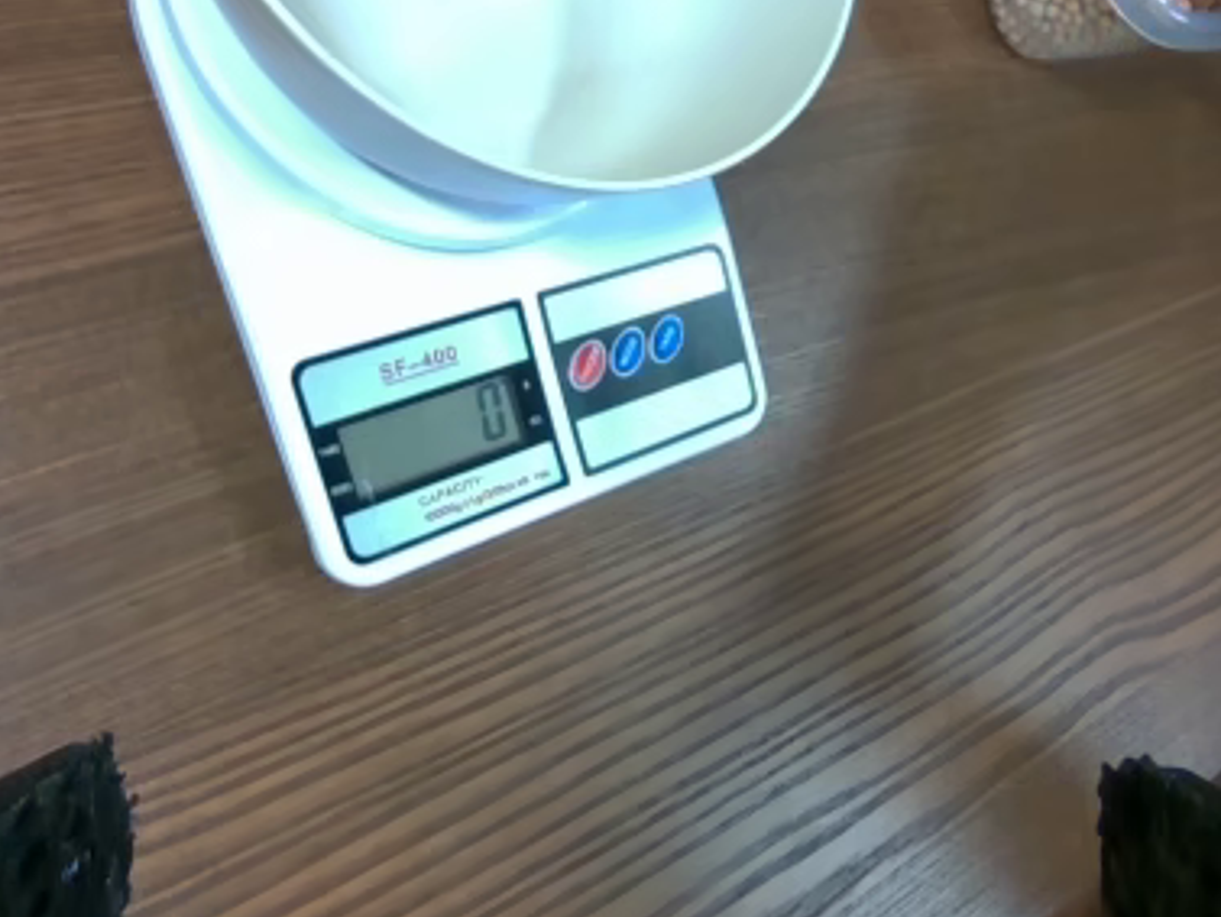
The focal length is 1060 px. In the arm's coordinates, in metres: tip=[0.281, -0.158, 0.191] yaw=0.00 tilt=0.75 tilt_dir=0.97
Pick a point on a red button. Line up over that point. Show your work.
Red button: at (591, 358)
Going straight down, the gripper lands at: (272, 658)
Gap right in the image ≈ 0.082 m
Gap up in the image ≈ 0.086 m
Image right, in the arm's axes = (cos(yaw), sin(yaw)) = (cos(0.00), sin(0.00)) = (1.000, 0.000)
Image up, in the arm's axes = (-sin(yaw), cos(yaw)) = (0.000, 1.000)
Move = gap right · image right + gap up · image up = 0.082 · (1.000, 0.000) + 0.086 · (0.000, 1.000) = (0.082, 0.086) m
New position = tip + move = (0.281, -0.158) + (0.082, 0.086) = (0.363, -0.072) m
Distance to move = √(0.082² + 0.086²) = 0.119 m
Lined up before the move (within 0.02 m)? 0.119 ≥ 0.02, so no
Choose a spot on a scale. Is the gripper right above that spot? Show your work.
Scale: at (503, 358)
Going straight down, the gripper lands at: (272, 658)
Gap right in the image ≈ 0.054 m
Gap up in the image ≈ 0.083 m
Image right, in the arm's axes = (cos(yaw), sin(yaw)) = (cos(0.00), sin(0.00)) = (1.000, 0.000)
Image up, in the arm's axes = (-sin(yaw), cos(yaw)) = (0.000, 1.000)
Move = gap right · image right + gap up · image up = 0.054 · (1.000, 0.000) + 0.083 · (0.000, 1.000) = (0.054, 0.083) m
New position = tip + move = (0.281, -0.158) + (0.054, 0.083) = (0.335, -0.075) m
Distance to move = √(0.054² + 0.083²) = 0.099 m
Lined up (within 0.02 m)? 0.099 ≥ 0.02, so no
